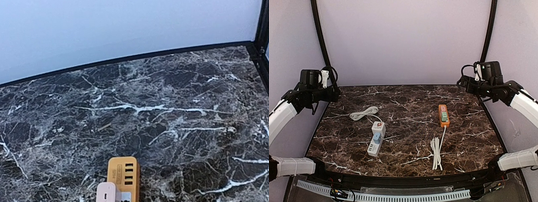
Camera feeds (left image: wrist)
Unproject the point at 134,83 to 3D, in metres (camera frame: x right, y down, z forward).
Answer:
(0.000, -0.038, 0.507)

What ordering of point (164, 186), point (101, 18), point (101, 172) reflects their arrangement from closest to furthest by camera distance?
1. point (164, 186)
2. point (101, 172)
3. point (101, 18)

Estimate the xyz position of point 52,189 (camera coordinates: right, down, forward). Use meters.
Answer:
(-0.154, 0.168, 0.392)

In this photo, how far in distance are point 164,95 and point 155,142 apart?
0.105 m

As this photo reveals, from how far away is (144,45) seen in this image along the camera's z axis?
0.559m

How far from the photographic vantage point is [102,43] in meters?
0.546

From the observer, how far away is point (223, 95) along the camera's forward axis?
1.472 feet

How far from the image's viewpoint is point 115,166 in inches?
14.58

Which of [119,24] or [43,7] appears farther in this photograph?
[119,24]

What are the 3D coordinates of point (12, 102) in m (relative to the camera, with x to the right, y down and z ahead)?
(-0.324, -0.001, 0.550)

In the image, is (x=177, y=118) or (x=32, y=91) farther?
(x=32, y=91)

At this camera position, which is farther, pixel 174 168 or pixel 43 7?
pixel 43 7

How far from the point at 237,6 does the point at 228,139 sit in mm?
308

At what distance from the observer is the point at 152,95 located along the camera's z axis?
480 millimetres

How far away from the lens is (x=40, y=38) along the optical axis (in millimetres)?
517

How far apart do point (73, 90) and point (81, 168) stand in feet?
0.654

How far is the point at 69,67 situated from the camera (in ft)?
1.970

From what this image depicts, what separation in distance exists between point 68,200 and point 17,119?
0.841ft

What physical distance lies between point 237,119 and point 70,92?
37.4 centimetres

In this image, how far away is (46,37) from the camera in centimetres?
51.9

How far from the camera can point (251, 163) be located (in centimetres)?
35.9

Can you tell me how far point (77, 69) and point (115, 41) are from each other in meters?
0.128

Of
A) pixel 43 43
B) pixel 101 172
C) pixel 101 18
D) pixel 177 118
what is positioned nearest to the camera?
pixel 101 172
